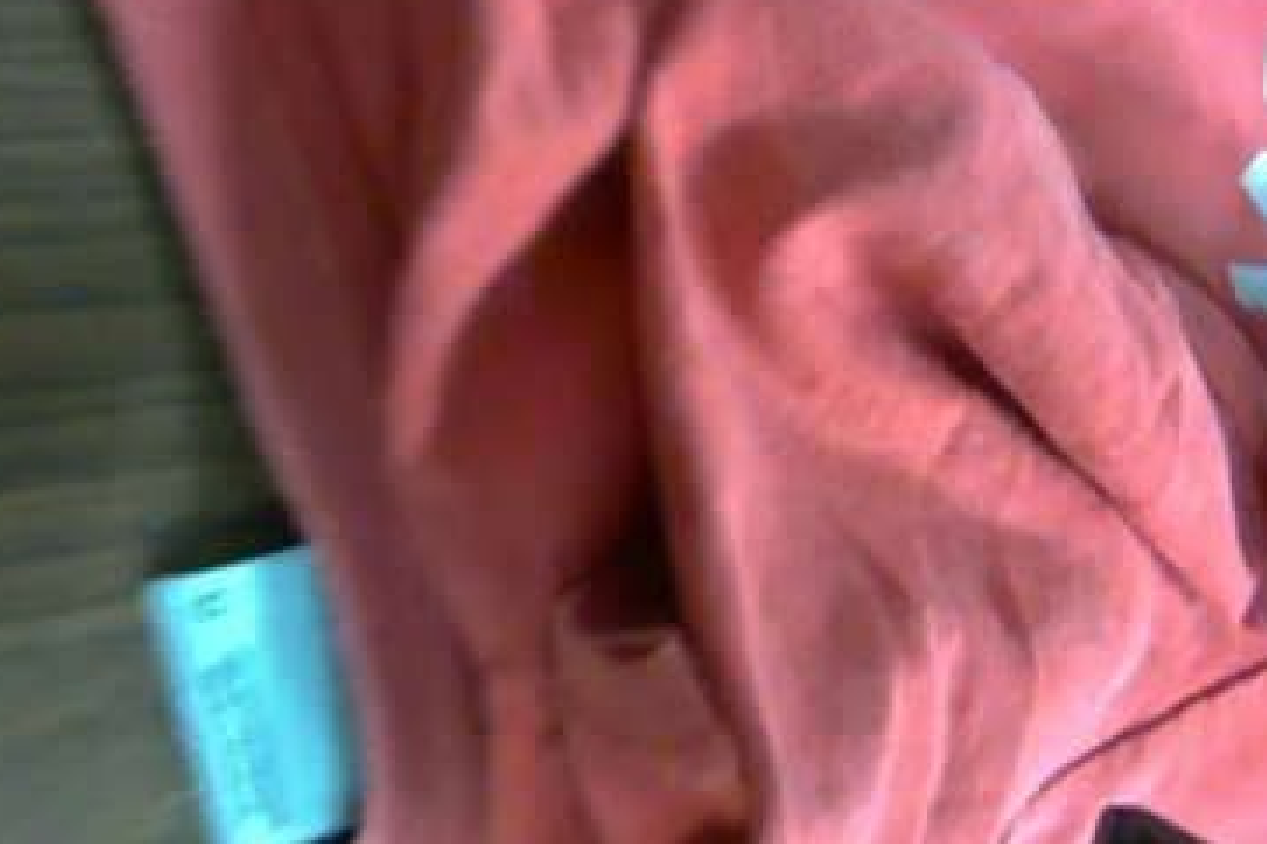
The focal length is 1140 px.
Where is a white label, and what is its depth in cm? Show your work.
Pixel: (250, 698)
Edge pixels: (184, 724), (341, 687)
Apparent size = √((341 − 184)² + (724 − 687)²) = 161 px
Actual size ≈ 1.8 cm
Distance from the camera = focal length × actual size ÷ apparent size = 1140 × 1.8 ÷ 161 = 12.7 cm
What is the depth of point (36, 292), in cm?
12.0
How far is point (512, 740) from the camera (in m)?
0.137
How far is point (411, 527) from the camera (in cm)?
13.4
